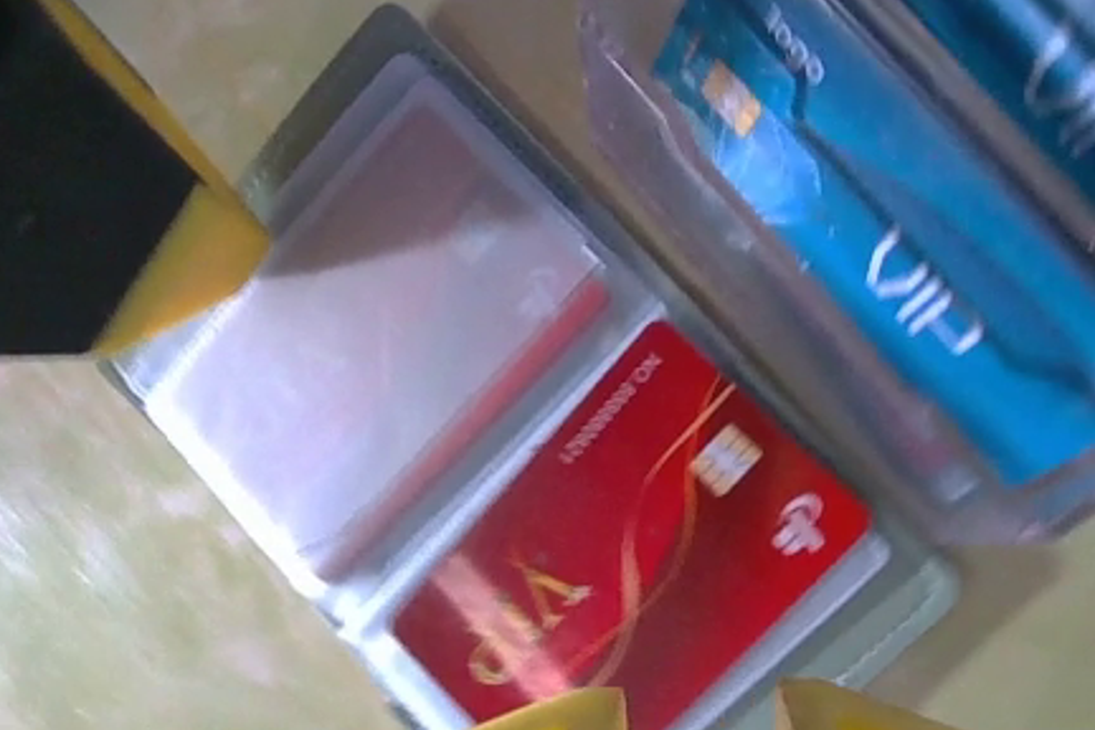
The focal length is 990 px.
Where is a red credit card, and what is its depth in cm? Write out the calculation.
Pixel: (670, 520)
Opposite edges: (520, 477), (732, 665)
Size in pixels = √((732 - 520)² + (665 - 477)²) = 283 px
Physical size ≈ 5.3 cm
Depth = focal length · physical size / size in pixels = 990 · 5.3 / 283 = 18.5 cm
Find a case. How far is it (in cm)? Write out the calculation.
Pixel: (485, 437)
Opposite edges: (337, 627), (680, 296)
Size in pixels = √((680 - 337)² + (627 - 296)²) = 477 px
Physical size ≈ 9.8 cm
Depth = focal length · physical size / size in pixels = 990 · 9.8 / 477 = 20.3 cm
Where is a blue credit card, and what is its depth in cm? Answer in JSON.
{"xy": [890, 209], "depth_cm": 14.6}
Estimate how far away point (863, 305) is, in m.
0.158
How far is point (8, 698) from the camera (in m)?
0.233
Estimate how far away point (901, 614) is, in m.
0.177
